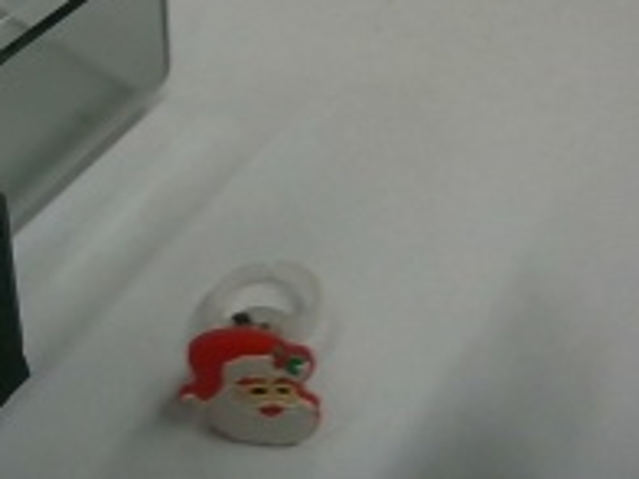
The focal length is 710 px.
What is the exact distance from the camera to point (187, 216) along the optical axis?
0.14 m

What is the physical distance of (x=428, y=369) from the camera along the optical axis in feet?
0.44

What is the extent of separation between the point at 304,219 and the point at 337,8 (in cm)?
6.6

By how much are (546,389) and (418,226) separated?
4.0cm

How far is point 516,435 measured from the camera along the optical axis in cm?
13.0

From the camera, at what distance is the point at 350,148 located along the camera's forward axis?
0.520 ft

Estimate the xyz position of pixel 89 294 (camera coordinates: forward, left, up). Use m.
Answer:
(0.133, 0.043, -0.010)

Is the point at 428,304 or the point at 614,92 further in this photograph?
the point at 614,92

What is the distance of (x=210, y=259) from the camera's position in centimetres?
14.0

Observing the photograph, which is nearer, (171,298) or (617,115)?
(171,298)

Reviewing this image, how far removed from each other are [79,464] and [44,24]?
0.07 m

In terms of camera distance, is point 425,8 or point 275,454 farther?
point 425,8

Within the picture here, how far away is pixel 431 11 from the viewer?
0.18 metres

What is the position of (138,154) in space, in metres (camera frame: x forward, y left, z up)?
(0.150, 0.039, 0.018)

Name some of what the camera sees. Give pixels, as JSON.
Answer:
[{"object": "Santa ring", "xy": [252, 376]}]

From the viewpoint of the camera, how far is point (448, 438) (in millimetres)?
128

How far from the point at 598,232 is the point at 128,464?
0.11m

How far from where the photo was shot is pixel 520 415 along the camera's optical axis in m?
0.13
